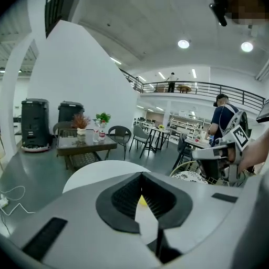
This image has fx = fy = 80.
> For the spot at pixel (x=109, y=73) and the cob at pixel (x=141, y=201), which is farther from the camera? Reply in plain English.
The spot at pixel (x=109, y=73) is deeper.
> farther from camera: the spot at pixel (x=173, y=125) or the spot at pixel (x=109, y=73)? Reply in plain English.
That would be the spot at pixel (x=173, y=125).
> Compute the depth of the spot at pixel (x=183, y=135) in camera coordinates. Reply in plain English.
It's roughly 1.83 meters from the lens.
> Guess how far the spot at pixel (x=194, y=144) is from the lens. Reply in plain English.
1.35 meters, roughly.
> Is the spot at pixel (x=172, y=122) at less than 2 meters from the camera?
nope
> camera to the spot at pixel (x=100, y=123) distance pls
Reply in plain English.
The depth is 0.92 meters.
